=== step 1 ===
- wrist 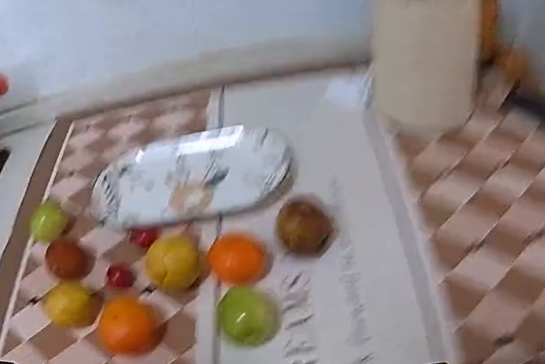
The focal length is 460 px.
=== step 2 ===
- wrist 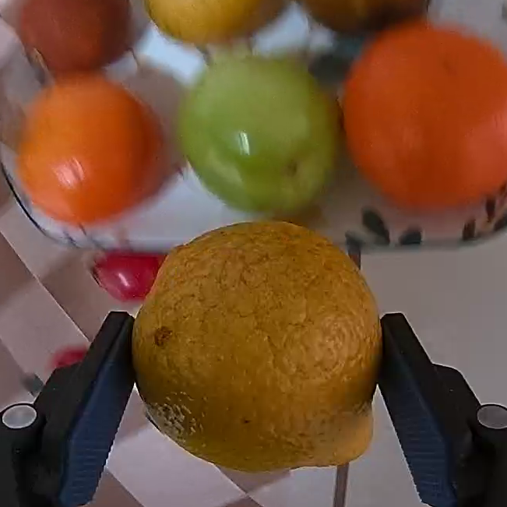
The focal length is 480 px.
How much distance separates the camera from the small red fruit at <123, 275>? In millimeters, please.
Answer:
189 mm or so.
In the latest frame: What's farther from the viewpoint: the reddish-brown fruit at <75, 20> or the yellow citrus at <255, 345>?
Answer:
It would be the reddish-brown fruit.
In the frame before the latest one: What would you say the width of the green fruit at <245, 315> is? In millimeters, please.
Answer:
Maybe 66 mm.
